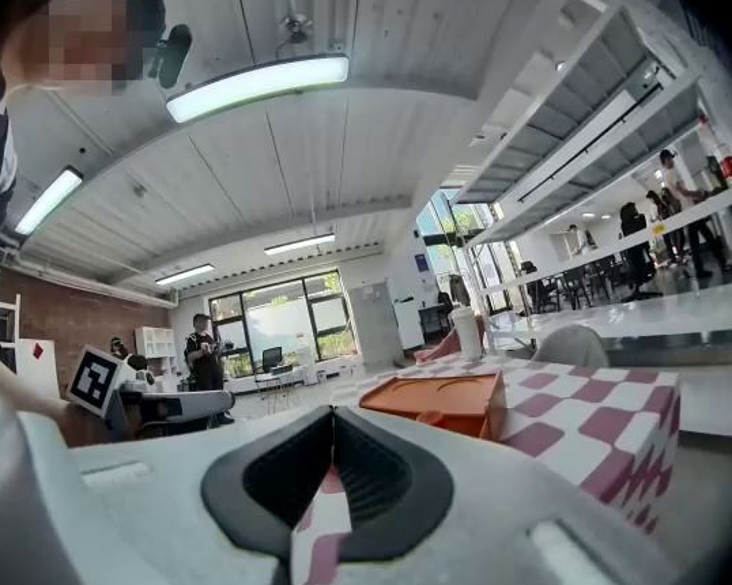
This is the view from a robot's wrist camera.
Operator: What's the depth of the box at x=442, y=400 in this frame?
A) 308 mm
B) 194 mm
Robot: A) 308 mm
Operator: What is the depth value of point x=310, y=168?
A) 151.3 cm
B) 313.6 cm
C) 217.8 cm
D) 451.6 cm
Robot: C) 217.8 cm
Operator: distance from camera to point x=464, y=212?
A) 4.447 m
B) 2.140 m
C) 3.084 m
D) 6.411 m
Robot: D) 6.411 m
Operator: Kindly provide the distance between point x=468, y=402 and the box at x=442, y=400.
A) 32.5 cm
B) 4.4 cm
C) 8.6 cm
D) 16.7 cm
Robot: B) 4.4 cm
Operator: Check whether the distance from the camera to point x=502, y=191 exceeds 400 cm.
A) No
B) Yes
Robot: A) No
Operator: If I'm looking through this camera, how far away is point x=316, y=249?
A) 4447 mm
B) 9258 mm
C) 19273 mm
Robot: A) 4447 mm
